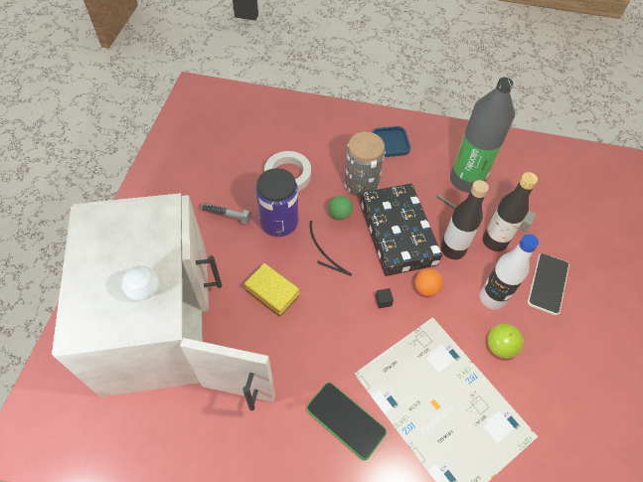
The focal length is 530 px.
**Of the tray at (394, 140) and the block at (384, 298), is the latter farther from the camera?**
No.

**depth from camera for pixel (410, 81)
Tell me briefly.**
The camera's distance to pixel (410, 81) comes out to 2.595 m.

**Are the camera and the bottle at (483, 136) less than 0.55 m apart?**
No.

